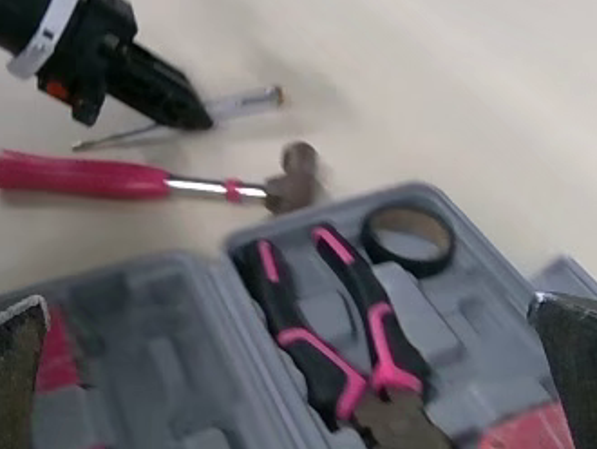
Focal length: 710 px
which way does the red handle at pixel (x=17, y=171) need to move to get to the black tape roll at pixel (x=407, y=219)? left or right? Answer: right
Is the black tape roll at pixel (x=407, y=219) too wide for a 1.9 centimeters grip? True or false? Answer: true
